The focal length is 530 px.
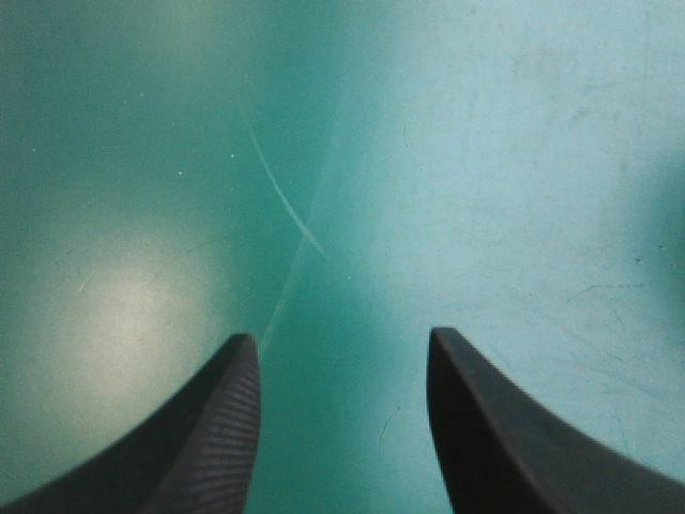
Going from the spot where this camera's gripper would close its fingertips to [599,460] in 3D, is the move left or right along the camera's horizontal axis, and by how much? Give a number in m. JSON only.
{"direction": "right", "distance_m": 0.032}

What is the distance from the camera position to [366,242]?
0.891 ft

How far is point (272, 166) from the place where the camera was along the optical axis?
27.8 cm

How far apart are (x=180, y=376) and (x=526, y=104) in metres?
0.225

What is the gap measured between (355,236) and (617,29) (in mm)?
177

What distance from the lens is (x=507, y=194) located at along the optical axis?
0.273m

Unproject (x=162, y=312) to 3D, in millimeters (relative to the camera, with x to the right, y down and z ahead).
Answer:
(-89, 41, 269)

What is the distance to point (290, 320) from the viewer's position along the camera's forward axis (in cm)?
26.7

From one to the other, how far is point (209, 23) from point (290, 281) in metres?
0.147

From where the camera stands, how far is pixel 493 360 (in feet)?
0.863

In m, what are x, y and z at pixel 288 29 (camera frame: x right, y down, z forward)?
(-0.027, -0.109, 0.288)

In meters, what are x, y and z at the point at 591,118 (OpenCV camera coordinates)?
(0.131, -0.059, 0.278)

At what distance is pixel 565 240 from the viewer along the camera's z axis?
270 millimetres

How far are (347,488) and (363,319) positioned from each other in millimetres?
80

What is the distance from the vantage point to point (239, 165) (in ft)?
0.914

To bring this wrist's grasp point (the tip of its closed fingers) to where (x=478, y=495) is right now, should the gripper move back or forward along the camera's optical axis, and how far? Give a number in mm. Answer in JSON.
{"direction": "back", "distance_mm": 35}

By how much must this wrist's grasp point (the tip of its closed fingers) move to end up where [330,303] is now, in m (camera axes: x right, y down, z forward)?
(-0.006, 0.005, 0.148)

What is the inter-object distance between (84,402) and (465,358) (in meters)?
0.229

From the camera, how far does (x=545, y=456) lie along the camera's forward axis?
0.227 feet

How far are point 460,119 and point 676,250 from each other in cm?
12.6

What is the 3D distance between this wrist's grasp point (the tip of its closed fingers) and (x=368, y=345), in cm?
14.8

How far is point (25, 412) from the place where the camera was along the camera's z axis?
10.33 inches
